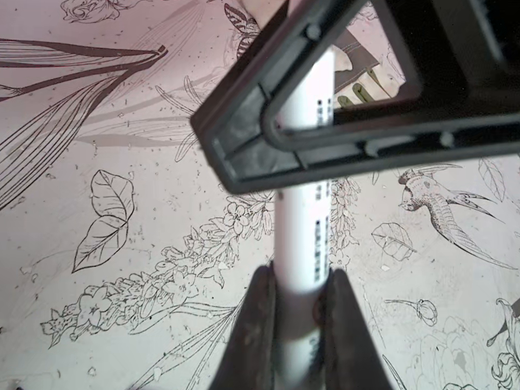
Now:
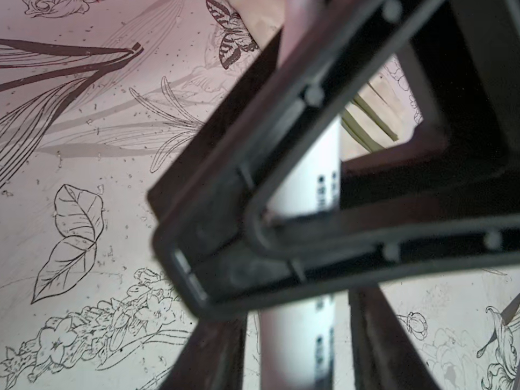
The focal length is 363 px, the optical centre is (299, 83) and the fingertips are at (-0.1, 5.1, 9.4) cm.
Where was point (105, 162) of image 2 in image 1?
[135, 151]
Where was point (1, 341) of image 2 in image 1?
[47, 303]
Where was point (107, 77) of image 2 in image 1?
[136, 76]
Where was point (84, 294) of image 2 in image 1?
[117, 266]
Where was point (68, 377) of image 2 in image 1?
[104, 338]
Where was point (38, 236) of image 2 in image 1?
[77, 214]
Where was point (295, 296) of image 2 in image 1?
[301, 179]
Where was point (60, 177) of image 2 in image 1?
[96, 163]
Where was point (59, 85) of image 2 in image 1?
[94, 82]
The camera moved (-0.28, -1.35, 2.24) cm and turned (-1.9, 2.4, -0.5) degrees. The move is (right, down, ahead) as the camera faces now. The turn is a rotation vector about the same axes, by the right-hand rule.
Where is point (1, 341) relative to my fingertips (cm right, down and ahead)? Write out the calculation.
Match in image 1: (47, 303)
Lens distortion: small
Corrected for the turn = (47, 303) rotated by (1.9, -2.4, 0.5) degrees = (27, 291)
Disparity in y = 291 - 341 = -50 px
Pixels from centre = 291 - 83 = 208 px
Depth = (focal length · move down - pixels from centre · move ahead) / disparity = (363 · (-1.35) - 208 · 2.24) / (-50) = (-490.05 - 465.92) / (-50) = -955.97 / (-50) = 19.1 cm
Right of the camera ≈ -15.6 cm
Down from the camera ≈ 12.8 cm
From the fingertips = (right, down, depth) - fingertips = (-15.6, 12.8, 19.1) - (-0.1, 5.1, 9.4) = (-15.5, 7.7, 9.7) cm
Is that point where the fingertips would close? no
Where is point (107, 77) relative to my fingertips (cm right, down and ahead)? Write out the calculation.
Match in image 1: (136, 76)
Lens distortion: small
Corrected for the turn = (136, 76) rotated by (1.9, -2.4, 0.5) degrees = (117, 62)
Disparity in y = 62 - 77 = -15 px
Pixels from centre = 62 - 83 = -21 px
Depth = (focal length · move down - pixels from centre · move ahead) / disparity = (363 · (-1.35) - (-21) · 2.24) / (-15) = (-490.05 - (-47.04)) / (-15) = -443.01 / (-15) = 29.5 cm
Right of the camera = (x - centre x) · depth / focal length = (107 - 299) · 29.5 / 363 = -15.6 cm
Down from the camera = (y - centre y) · depth / focal length = (77 - 83) · 29.5 / 363 = -0.5 cm
From the fingertips = (right, down, depth) - fingertips = (-15.6, -0.5, 29.5) - (-0.1, 5.1, 9.4) = (-15.5, -5.6, 20.1) cm
Is that point where the fingertips would close? no
